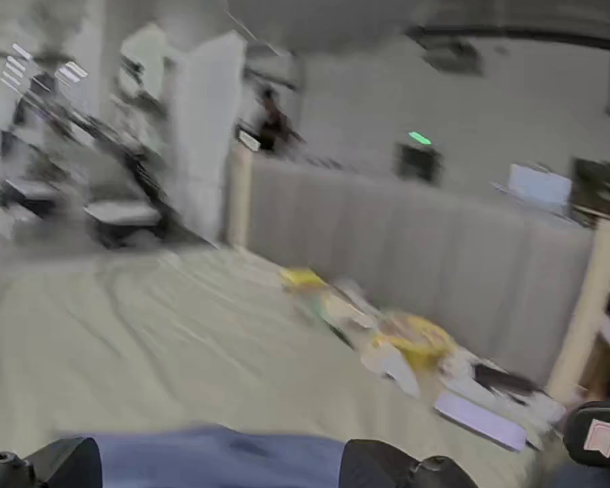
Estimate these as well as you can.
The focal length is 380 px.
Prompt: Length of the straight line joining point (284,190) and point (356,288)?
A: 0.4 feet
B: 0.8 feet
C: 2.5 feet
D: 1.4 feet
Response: D

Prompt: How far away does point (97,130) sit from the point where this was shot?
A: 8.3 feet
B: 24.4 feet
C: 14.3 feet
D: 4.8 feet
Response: A

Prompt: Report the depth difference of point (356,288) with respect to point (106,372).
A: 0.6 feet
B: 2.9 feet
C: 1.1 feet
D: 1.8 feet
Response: D

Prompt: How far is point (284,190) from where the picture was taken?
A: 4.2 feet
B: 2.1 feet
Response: A

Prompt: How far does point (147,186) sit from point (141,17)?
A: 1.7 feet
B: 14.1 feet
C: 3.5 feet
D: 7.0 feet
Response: B

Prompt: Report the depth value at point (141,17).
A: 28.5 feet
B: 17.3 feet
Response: B

